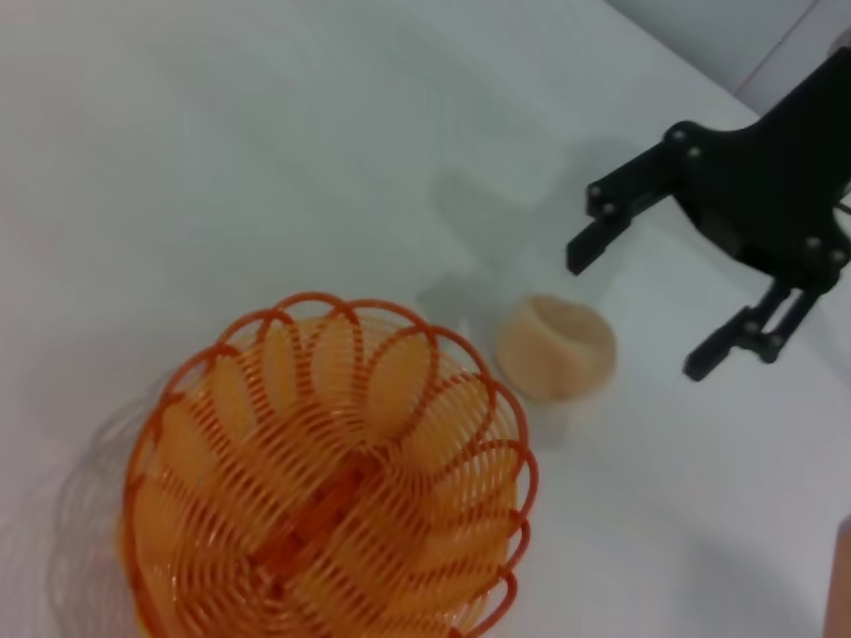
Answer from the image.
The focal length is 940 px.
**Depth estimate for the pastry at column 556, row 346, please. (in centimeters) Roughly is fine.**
44 centimeters

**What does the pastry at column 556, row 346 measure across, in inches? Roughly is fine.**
2 inches

